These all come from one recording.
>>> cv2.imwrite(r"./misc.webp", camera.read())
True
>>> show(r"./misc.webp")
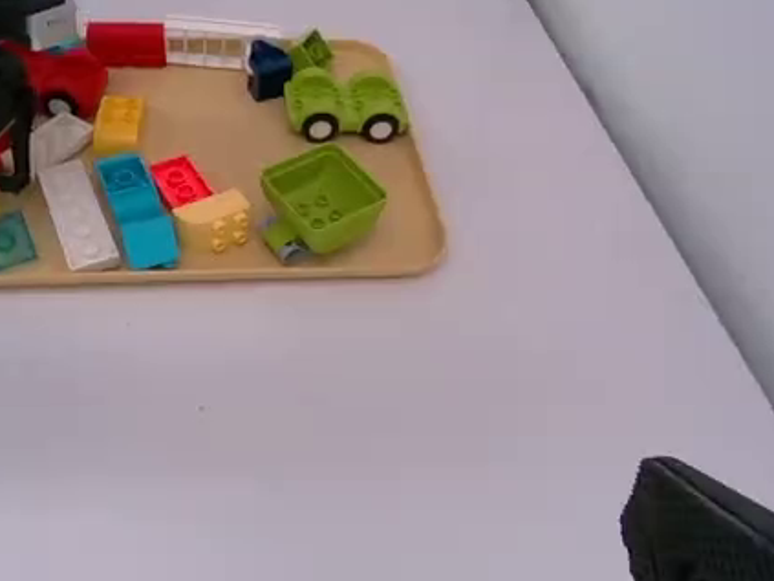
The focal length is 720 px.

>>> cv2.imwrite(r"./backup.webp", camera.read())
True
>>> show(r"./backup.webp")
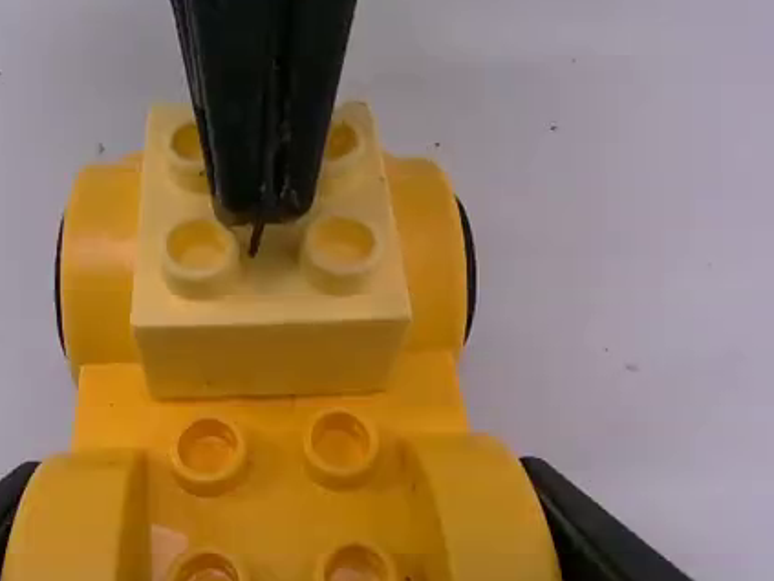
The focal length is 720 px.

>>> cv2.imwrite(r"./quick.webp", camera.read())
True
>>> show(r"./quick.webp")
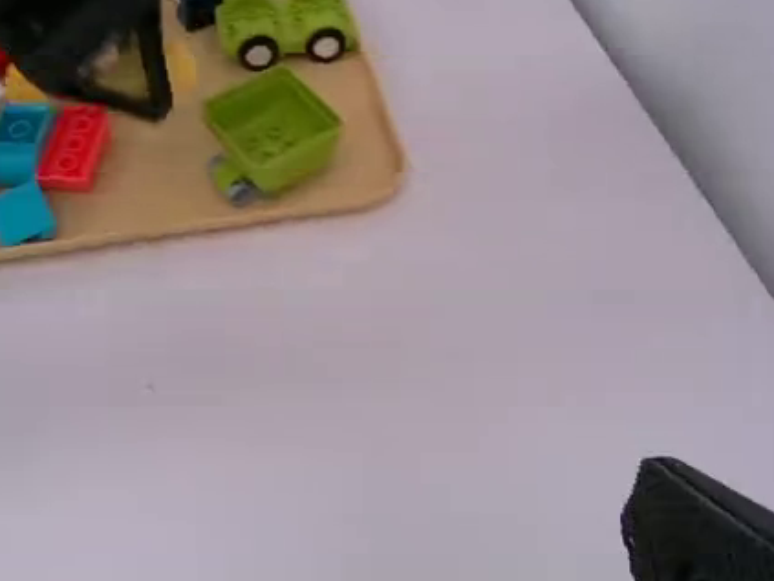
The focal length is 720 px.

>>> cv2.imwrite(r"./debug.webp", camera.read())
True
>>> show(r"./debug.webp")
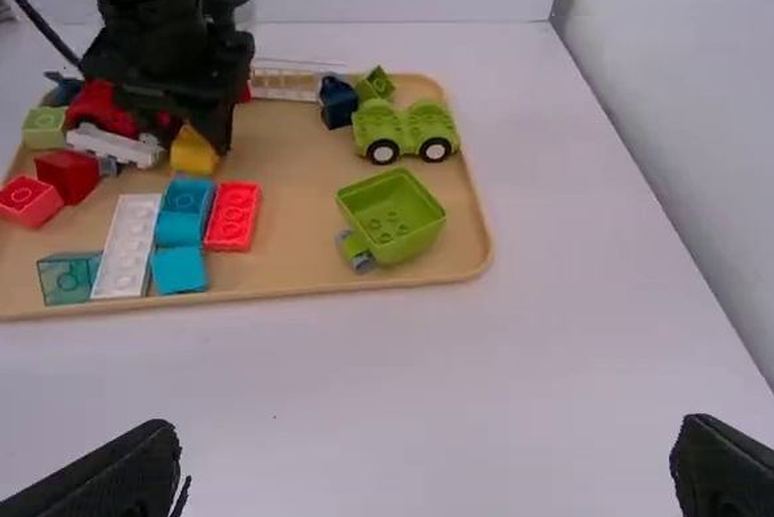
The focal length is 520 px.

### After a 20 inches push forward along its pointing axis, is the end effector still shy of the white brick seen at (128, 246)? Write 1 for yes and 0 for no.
0

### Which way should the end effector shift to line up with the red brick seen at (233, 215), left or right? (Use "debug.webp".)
Left.

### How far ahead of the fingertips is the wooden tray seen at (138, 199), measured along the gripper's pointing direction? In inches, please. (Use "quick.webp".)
13.3 inches.

